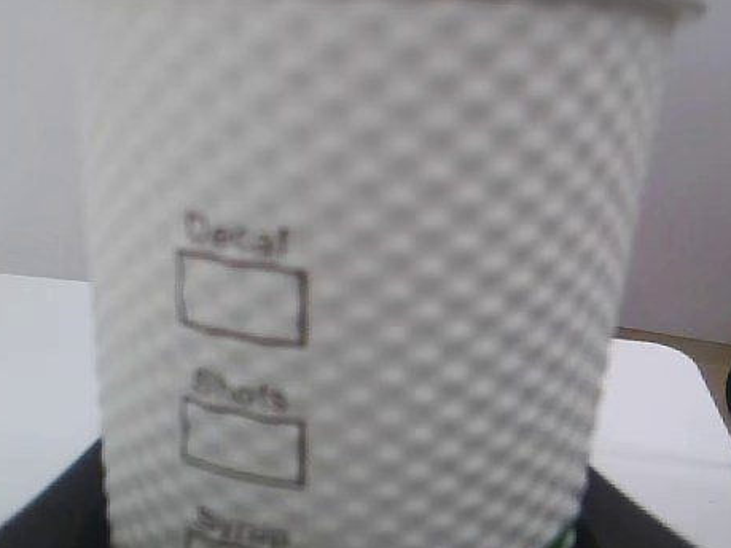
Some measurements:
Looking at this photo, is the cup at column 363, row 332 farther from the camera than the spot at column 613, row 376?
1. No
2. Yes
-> 1.
